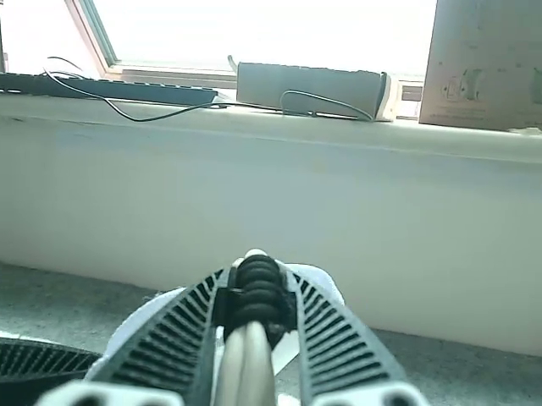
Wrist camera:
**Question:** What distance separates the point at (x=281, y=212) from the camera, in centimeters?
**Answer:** 48.4 centimeters.

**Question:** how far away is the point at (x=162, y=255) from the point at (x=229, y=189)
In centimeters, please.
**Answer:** 14.0 centimeters.

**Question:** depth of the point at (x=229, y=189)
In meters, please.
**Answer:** 0.487 meters.

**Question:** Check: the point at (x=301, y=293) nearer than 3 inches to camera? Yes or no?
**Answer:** No.

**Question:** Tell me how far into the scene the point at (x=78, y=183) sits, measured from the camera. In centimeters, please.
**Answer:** 51.9 centimeters.

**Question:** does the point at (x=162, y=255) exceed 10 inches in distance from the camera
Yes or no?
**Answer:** Yes.

